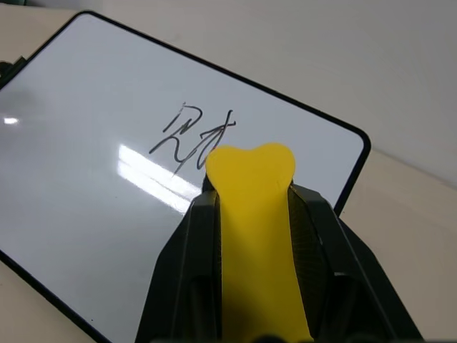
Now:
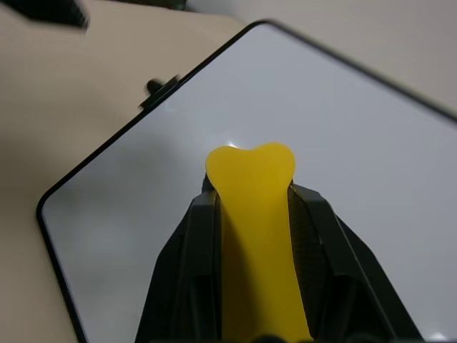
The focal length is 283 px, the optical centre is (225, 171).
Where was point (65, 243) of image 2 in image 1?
out of view
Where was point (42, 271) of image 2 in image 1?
out of view
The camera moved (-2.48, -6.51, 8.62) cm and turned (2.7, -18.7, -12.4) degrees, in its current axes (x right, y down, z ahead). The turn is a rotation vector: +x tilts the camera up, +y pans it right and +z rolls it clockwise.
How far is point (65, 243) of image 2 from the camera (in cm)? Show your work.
Match in image 1: out of view, so can't triangulate
Depth by eye ≈ 17.2 cm
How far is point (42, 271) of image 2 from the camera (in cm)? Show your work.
Match in image 1: out of view, so can't triangulate
Depth by eye ≈ 17.4 cm
